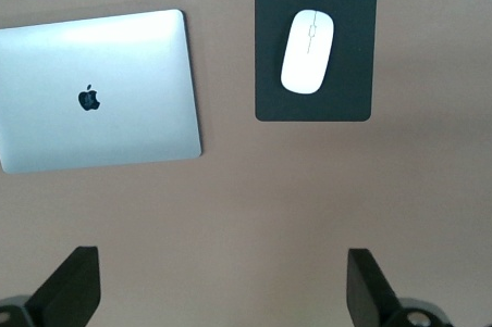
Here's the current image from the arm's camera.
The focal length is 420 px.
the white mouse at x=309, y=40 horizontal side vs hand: Right.
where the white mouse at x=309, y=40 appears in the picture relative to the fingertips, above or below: Above.
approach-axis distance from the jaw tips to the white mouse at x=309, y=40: 405 millimeters.
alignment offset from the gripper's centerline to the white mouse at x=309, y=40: Right 89 millimeters / up 120 millimeters.
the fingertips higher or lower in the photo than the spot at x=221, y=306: Higher.
